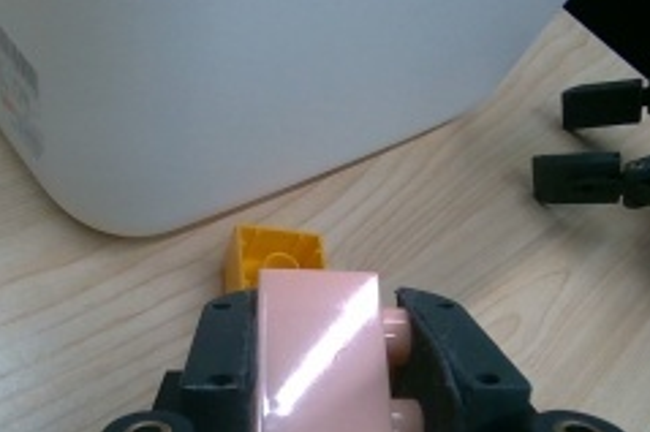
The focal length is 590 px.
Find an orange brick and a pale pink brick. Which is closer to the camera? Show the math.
Orange brick: pixel (278, 251), depth ≈ 21.0 cm
Pale pink brick: pixel (319, 389), depth ≈ 9.1 cm
Depths: 9.1 < 21.0
Answer: pale pink brick
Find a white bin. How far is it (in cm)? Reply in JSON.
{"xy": [237, 74], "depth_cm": 15.5}
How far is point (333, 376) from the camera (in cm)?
9.2
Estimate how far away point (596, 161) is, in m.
0.270
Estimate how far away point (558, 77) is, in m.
0.378
